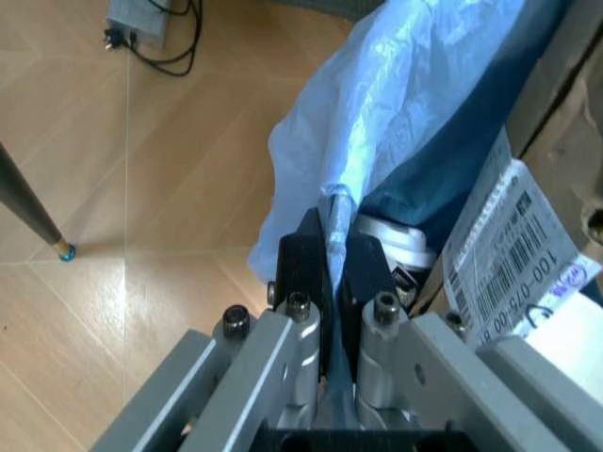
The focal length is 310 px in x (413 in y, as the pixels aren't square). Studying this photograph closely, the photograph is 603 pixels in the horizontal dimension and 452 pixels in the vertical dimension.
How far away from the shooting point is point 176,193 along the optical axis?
79.4 centimetres

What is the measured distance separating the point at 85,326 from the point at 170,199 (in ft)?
0.94

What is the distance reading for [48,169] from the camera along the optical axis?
0.72m

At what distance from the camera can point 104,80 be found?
0.79 metres

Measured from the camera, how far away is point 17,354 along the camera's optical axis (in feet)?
2.12

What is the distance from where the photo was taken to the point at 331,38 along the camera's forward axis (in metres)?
1.02

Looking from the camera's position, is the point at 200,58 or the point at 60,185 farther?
the point at 200,58

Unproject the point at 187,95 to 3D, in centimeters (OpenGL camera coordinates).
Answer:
(-31.1, 28.0, -84.4)

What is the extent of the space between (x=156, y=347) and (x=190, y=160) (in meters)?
0.36

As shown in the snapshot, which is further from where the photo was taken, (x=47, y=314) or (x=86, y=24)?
(x=86, y=24)

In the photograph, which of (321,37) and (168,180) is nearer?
(168,180)

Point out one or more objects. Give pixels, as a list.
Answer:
- crinkled blue bag [414,85]

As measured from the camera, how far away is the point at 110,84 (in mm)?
790

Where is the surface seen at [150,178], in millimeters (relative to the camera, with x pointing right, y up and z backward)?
(-385, 99, -782)

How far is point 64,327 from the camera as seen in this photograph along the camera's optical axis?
0.68m

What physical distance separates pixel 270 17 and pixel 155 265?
0.66 meters

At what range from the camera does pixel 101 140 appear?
76.1 centimetres

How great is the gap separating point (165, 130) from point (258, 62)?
0.32 metres
